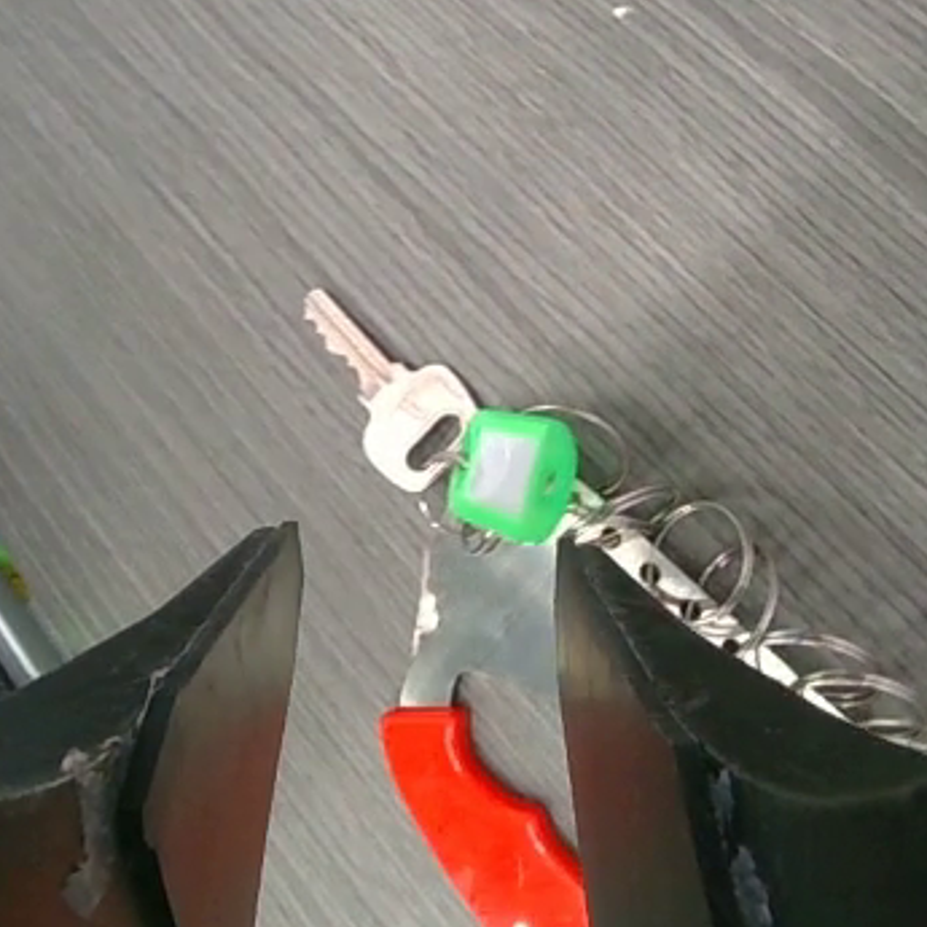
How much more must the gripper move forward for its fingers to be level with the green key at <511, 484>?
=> 32 millimetres.
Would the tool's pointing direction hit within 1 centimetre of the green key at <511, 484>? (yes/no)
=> No
